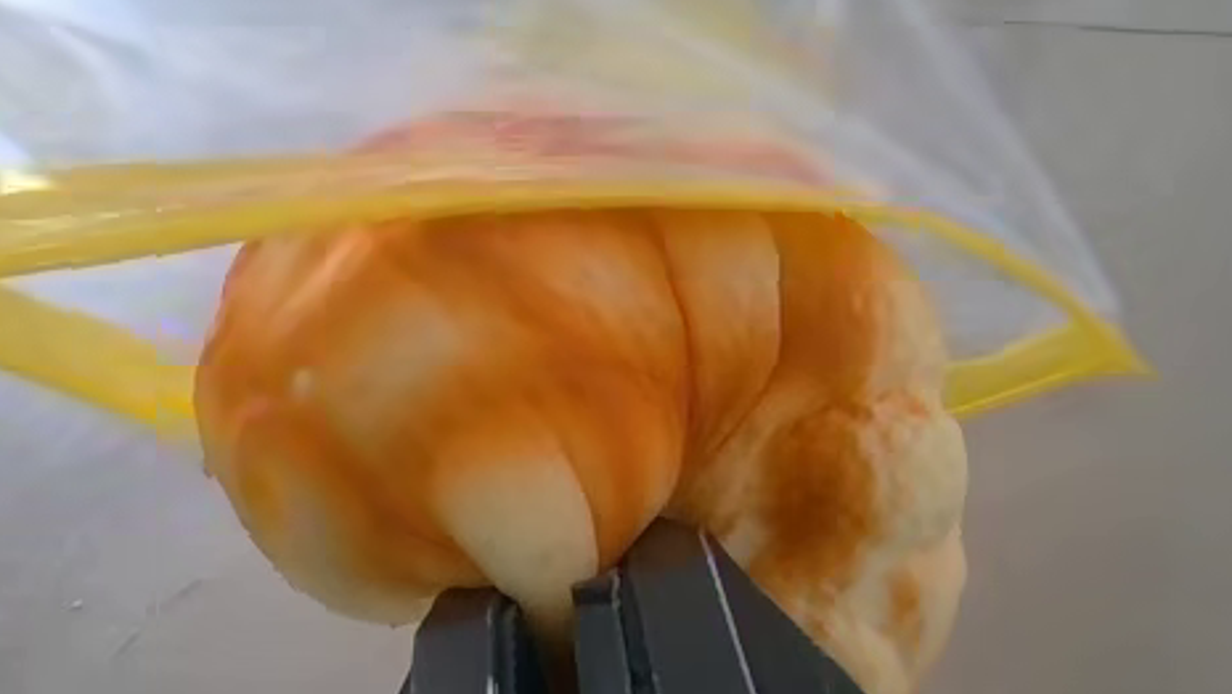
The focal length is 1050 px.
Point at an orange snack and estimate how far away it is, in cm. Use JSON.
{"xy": [446, 401], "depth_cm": 8.1}
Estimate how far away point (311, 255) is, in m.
0.091
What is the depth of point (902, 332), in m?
0.104
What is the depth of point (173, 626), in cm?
23.0
